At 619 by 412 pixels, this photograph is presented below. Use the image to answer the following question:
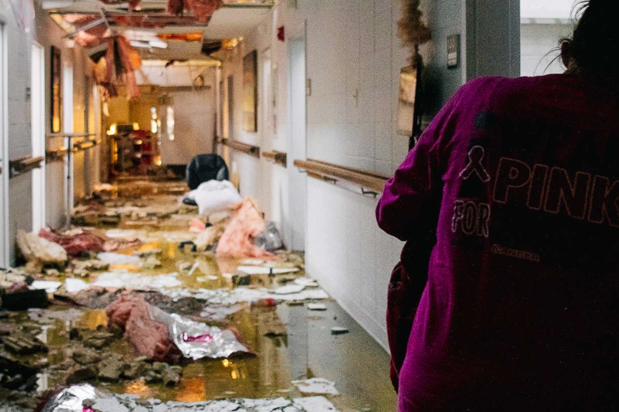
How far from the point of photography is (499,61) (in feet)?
11.1

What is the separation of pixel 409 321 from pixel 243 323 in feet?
12.2

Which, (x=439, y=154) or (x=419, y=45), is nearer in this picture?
(x=439, y=154)

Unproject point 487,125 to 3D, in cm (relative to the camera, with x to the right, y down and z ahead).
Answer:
(33, -15, 138)

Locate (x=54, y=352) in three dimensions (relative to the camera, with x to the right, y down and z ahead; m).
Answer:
(-1.59, 0.91, 4.43)

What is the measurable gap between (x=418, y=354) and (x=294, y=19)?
20.9 feet

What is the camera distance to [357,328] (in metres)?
5.26

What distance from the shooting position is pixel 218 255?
7.79 meters

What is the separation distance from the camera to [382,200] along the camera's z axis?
1626mm

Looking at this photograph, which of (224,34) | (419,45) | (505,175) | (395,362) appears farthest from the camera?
(224,34)

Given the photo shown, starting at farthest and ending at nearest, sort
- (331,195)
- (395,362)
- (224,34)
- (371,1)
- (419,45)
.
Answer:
(224,34), (331,195), (371,1), (419,45), (395,362)

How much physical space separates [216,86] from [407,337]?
16.6m

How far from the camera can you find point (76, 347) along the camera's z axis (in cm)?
451

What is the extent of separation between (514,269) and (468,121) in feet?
0.95

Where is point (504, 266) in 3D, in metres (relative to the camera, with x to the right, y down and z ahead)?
(0.34, 0.10, 1.35)

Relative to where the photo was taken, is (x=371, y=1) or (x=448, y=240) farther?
(x=371, y=1)

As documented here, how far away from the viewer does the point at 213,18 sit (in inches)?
374

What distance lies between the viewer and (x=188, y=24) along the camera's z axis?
32.1 ft

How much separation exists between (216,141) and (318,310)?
43.0 ft

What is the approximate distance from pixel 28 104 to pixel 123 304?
11.1 ft

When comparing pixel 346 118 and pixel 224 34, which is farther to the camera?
pixel 224 34

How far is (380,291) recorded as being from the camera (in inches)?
189

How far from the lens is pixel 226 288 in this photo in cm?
634
